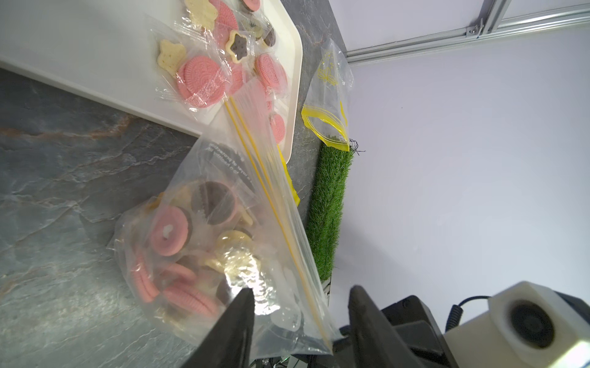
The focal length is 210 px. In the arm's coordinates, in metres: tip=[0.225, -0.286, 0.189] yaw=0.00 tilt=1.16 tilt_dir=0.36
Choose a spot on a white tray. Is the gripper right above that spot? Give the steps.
White tray: pixel (80, 45)
Where the gripper would land: (107, 236)
Gap right in the picture ≈ -0.003 m
Gap up in the picture ≈ 0.131 m
Picture right, in the arm's axes = (cos(yaw), sin(yaw)) = (cos(0.00), sin(0.00)) = (1.000, 0.000)
Picture up, in the arm's axes = (-sin(yaw), cos(yaw)) = (0.000, 1.000)
Move = gap right × picture right + gap up × picture up = -0.003 × (1.000, 0.000) + 0.131 × (0.000, 1.000) = (-0.003, 0.131) m
Goal = tip + move = (0.225, -0.286) + (-0.003, 0.131) = (0.222, -0.155) m
Length of the move = √((-0.003)² + 0.131²) = 0.131 m
Lined up (within 0.02 m)? 0.131 ≥ 0.02, so no
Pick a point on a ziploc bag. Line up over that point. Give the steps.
Ziploc bag: pixel (324, 109)
Where the gripper would land: (107, 236)
Gap right in the picture ≈ 0.369 m
Gap up in the picture ≈ 0.147 m
Picture right, in the arm's axes = (cos(yaw), sin(yaw)) = (cos(0.00), sin(0.00)) = (1.000, 0.000)
Picture up, in the arm's axes = (-sin(yaw), cos(yaw)) = (0.000, 1.000)
Move = gap right × picture right + gap up × picture up = 0.369 × (1.000, 0.000) + 0.147 × (0.000, 1.000) = (0.369, 0.147) m
Goal = tip + move = (0.225, -0.286) + (0.369, 0.147) = (0.594, -0.139) m
Length of the move = √(0.369² + 0.147²) = 0.397 m
Lined up already (within 0.02 m)? 0.397 ≥ 0.02, so no
